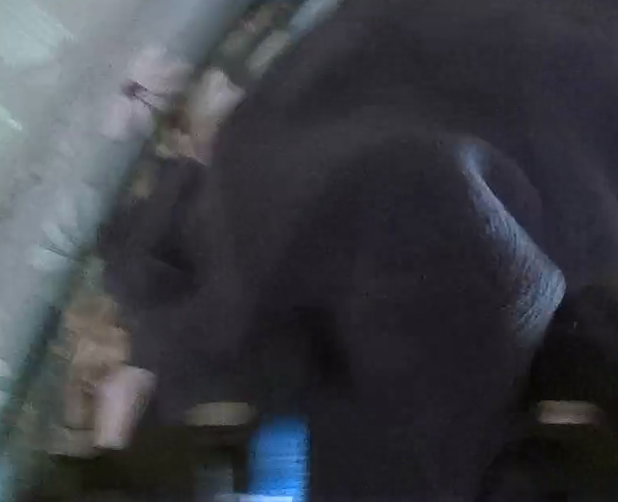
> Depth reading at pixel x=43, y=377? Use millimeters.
529
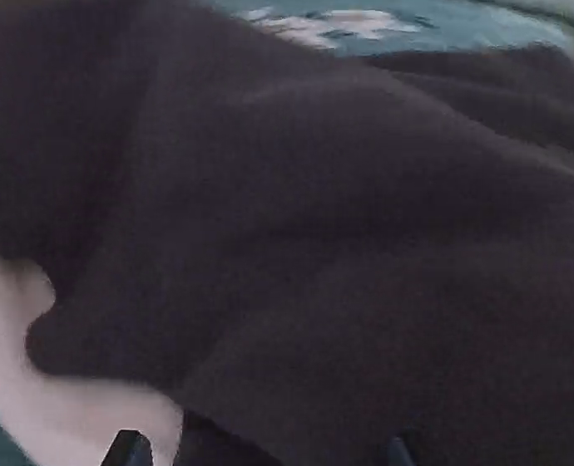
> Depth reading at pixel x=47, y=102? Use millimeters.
162
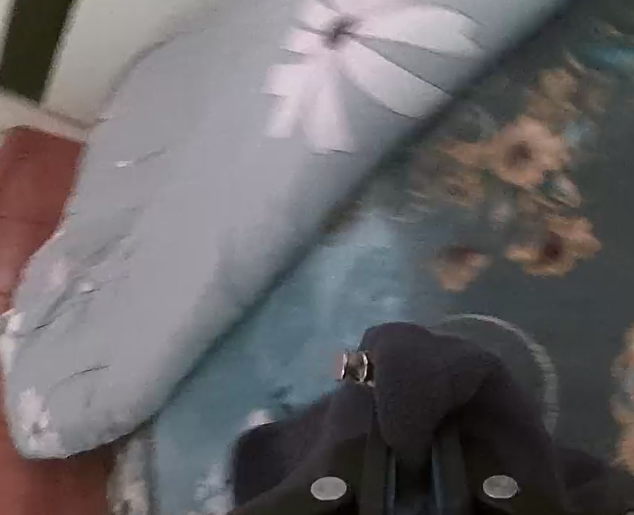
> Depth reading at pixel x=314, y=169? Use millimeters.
304
